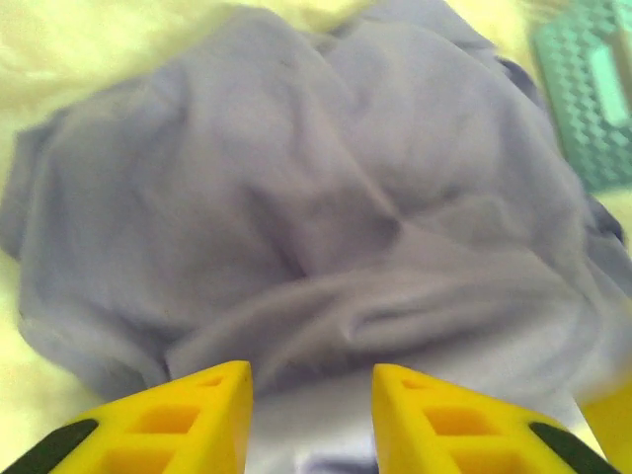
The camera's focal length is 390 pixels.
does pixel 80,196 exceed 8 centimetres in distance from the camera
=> Yes.
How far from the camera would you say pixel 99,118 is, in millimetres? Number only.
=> 186
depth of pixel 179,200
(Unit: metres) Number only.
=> 0.198
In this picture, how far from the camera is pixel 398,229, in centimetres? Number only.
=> 25.0
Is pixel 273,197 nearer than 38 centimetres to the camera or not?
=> Yes.
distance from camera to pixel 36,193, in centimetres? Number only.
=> 18.9
